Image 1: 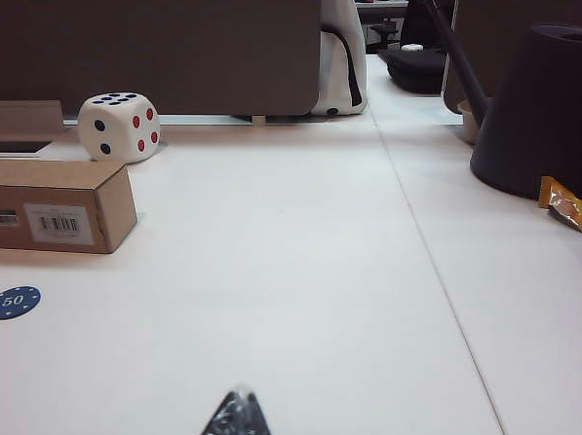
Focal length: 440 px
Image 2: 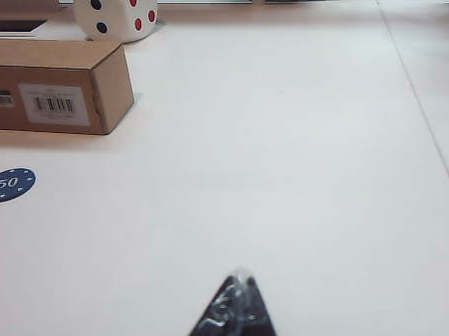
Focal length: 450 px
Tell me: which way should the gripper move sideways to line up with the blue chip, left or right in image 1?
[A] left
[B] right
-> [A]
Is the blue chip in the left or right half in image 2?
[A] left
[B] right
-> [A]
